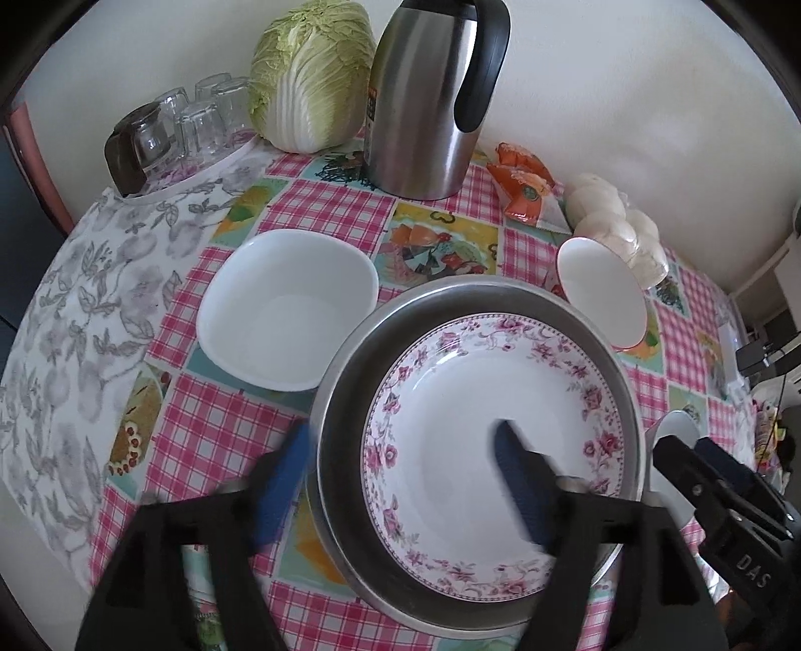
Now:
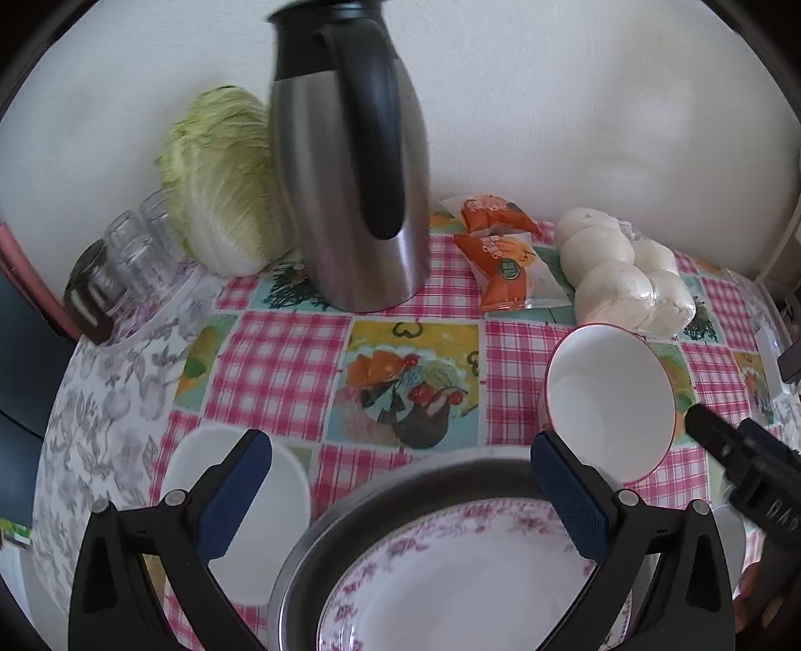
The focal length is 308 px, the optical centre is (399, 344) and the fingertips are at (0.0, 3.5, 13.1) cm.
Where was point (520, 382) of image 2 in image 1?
[527, 274]
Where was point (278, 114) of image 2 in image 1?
[396, 32]
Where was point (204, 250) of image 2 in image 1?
[279, 118]
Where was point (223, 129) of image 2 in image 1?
[341, 27]
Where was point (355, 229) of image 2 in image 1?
[422, 133]
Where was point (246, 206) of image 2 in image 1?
[332, 91]
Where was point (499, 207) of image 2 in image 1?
[526, 154]
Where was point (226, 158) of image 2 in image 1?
[335, 49]
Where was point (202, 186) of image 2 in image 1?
[305, 63]
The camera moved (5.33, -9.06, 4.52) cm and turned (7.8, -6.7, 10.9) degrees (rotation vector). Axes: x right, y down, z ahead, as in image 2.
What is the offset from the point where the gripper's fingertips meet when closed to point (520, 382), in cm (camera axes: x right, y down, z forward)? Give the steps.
In image 1: (527, 274)
Lens distortion: too large to triangulate
Depth by eye ≈ 23.6 cm
Right of the camera ≈ 9.8 cm
Down from the camera ≈ 3.1 cm
From the fingertips = (right, down, depth) − fingertips = (9.8, 3.1, 23.6) − (0.0, 3.5, 13.1) = (9.8, -0.4, 10.5) cm
Is that point where the fingertips would close? no
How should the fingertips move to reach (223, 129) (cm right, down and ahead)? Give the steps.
In image 1: (341, 27)
Lens distortion: large, but it has little effect on this depth
Corrected for the turn = (341, 27) rotated by (-7.8, 6.7, -10.9) degrees = (335, 119)
Disparity in x = 335 − 223 = 112 px
Pixels from centre = 335 − 399 = -64 px
Depth = (focal length × move right − pixels from centre × move ahead) ÷ disparity = (308 × 5.33 − (-64) × 4.52) ÷ 112 = (1641.64 − (-289.28)) ÷ 112 = 1930.92 ÷ 112 = 17.2 cm
Right of the camera ≈ -14.1 cm
Down from the camera ≈ -17.3 cm
From the fingertips = (right, down, depth) − fingertips = (-14.1, -17.3, 17.2) − (0.0, 3.5, 13.1) = (-14.1, -20.8, 4.1) cm
Is that point where the fingertips would close? no
